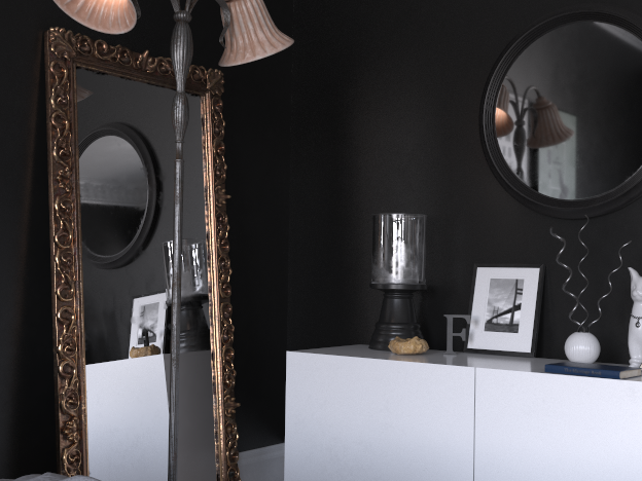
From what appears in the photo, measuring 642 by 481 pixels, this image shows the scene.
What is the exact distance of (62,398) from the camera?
350 centimetres

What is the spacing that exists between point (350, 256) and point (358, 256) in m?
0.05

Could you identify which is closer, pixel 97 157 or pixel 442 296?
pixel 97 157

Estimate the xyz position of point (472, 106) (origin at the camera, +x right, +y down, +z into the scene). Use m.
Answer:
(0.70, -0.62, 4.23)

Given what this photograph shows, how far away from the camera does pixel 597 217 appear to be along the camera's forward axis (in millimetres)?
3852

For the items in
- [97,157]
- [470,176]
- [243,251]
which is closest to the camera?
[97,157]

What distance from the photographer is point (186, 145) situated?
4191 millimetres

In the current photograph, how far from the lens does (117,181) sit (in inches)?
151

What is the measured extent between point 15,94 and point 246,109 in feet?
4.38

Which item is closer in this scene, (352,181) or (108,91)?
(108,91)

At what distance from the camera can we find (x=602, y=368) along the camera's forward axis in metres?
3.20

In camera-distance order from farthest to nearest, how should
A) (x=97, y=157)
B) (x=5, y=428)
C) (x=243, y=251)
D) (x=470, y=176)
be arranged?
(x=243, y=251), (x=470, y=176), (x=97, y=157), (x=5, y=428)

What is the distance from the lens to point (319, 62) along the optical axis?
15.7 feet

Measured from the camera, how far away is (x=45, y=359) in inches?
143

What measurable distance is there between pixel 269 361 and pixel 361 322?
548 millimetres

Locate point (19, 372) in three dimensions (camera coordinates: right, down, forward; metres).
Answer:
(-1.17, 0.51, 3.55)

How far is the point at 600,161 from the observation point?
12.5ft

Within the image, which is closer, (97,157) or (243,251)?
(97,157)

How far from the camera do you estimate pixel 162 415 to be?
3917 millimetres

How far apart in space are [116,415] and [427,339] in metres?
1.49

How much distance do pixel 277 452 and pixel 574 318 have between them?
175 centimetres

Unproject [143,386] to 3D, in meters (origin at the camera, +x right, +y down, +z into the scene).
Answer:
(-0.75, 0.62, 3.85)

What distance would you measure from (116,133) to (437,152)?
1.49 metres
